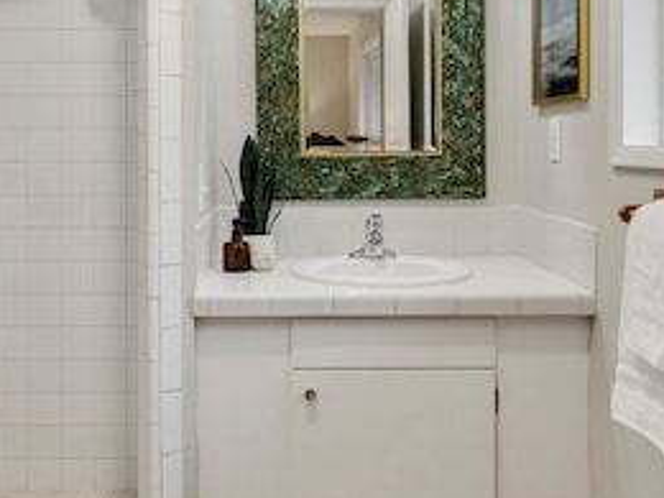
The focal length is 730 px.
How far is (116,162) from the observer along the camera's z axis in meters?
2.32

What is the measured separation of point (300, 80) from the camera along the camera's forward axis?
2.34 meters

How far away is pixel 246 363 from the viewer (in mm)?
1914

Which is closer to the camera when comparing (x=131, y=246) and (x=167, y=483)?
(x=167, y=483)

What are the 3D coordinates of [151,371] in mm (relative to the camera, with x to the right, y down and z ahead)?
(-438, 285, 1805)

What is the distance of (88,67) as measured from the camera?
2.26 m

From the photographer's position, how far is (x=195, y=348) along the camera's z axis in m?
1.90

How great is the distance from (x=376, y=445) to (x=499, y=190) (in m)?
0.96

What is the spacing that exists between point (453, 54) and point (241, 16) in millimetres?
713

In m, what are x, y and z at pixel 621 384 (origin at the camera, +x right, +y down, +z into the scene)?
(0.54, 0.24, 1.45)

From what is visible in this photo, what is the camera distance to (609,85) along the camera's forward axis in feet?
5.67

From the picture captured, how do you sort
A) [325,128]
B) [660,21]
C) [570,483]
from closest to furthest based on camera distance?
1. [660,21]
2. [570,483]
3. [325,128]

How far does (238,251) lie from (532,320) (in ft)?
2.75

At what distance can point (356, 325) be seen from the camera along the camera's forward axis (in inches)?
74.8

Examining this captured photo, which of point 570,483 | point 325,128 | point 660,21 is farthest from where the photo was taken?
point 325,128

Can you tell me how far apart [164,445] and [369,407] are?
0.51 m

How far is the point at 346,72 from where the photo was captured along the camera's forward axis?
7.78 ft

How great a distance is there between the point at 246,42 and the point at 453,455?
1377mm

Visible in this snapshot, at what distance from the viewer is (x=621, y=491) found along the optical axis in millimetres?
1841

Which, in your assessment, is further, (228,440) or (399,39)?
(399,39)

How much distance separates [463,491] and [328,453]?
36 centimetres

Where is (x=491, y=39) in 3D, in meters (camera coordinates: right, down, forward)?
(0.53, -0.70, 2.37)
